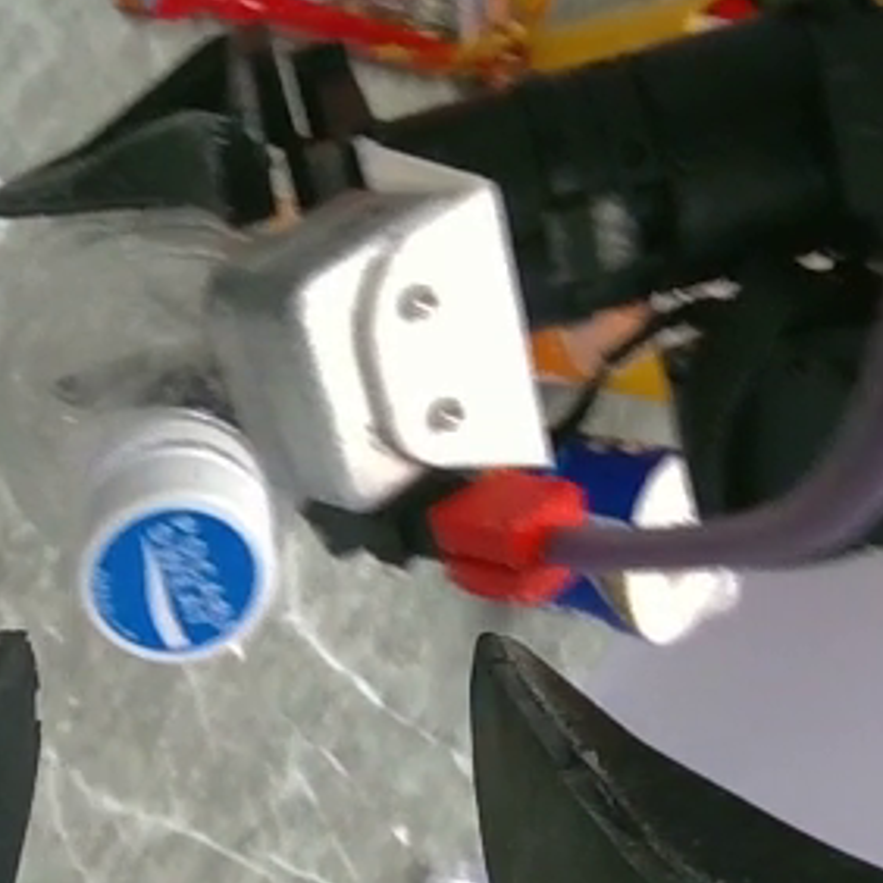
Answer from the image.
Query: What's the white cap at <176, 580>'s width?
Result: That'd be about 2.8 centimeters.
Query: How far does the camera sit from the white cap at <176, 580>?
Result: I'd estimate 18.1 centimeters.
